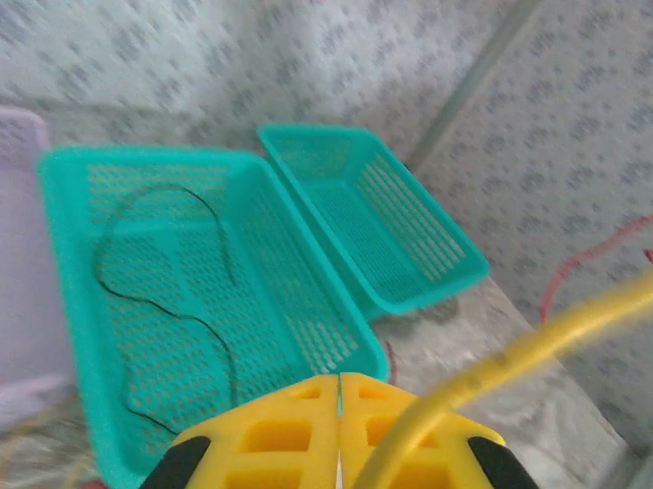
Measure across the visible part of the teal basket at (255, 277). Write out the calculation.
Actual span ≈ 26.5 cm
Edge pixels: (71, 330), (306, 226)
Span in pixels = √((306 - 71)² + (330 - 226)²) = 257 px
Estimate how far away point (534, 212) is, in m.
0.796
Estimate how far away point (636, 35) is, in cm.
64.0
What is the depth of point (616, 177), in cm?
68.1
